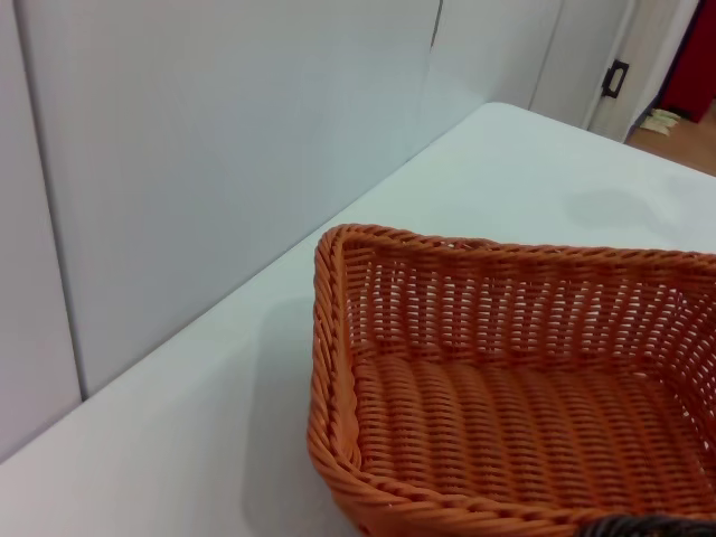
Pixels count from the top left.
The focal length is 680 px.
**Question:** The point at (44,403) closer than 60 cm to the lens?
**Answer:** Yes

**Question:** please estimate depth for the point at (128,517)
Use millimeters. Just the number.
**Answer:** 357

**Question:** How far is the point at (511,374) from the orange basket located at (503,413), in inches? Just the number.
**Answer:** 1.5

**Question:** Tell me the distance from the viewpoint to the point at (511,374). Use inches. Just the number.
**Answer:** 17.9

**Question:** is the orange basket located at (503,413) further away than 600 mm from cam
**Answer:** No

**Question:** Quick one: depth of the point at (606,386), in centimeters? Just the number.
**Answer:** 45.5

